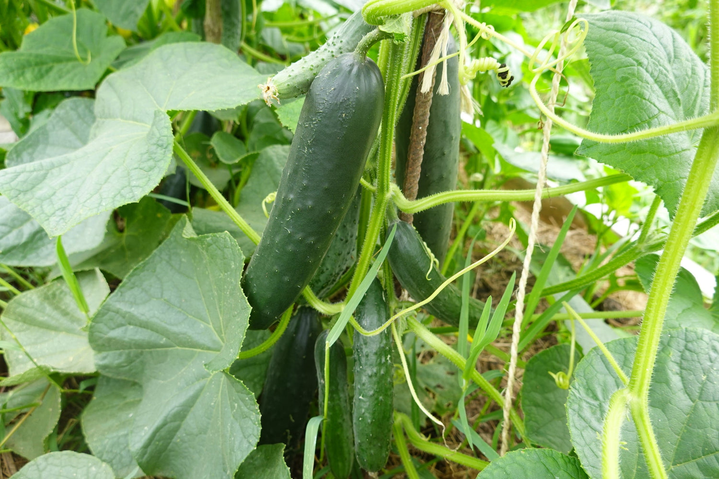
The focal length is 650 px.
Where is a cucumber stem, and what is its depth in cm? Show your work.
Location: (497, 194)
Opposite edges: (396, 202), (629, 179)
Span in pixels = √((629 - 396)² + (202 - 179)²) = 234 px
Physical span ≈ 15.9 cm
Distance from the camera = focal length × physical span / span in pixels = 650 × 15.9 / 234 = 44.2 cm
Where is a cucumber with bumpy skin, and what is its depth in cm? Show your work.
Location: (316, 183)
Opposite edges: (260, 327), (363, 56)
Span in pixels = √((363 - 260)² + (327 - 56)²) = 290 px
Physical span ≈ 17.1 cm
Distance from the camera = focal length × physical span / span in pixels = 650 × 17.1 / 290 = 38.3 cm
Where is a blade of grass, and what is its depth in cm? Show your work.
Location: (547, 266)
Opposite edges: (526, 316), (574, 205)
Span in pixels = √((574 - 526)² + (316 - 205)²) = 121 px
Physical span ≈ 8.8 cm
Distance from the camera = focal length × physical span / span in pixels = 650 × 8.8 / 121 = 47.3 cm
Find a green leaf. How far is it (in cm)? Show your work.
Location: (547, 398)
Opposite edges: (547, 349), (547, 446)
Span in pixels = 446 - 349 = 97 px
Physical span ≈ 6.9 cm
Distance from the camera = focal length × physical span / span in pixels = 650 × 6.9 / 97 = 46.2 cm
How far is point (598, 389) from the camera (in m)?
0.38
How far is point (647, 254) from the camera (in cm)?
49.0
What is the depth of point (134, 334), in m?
0.48
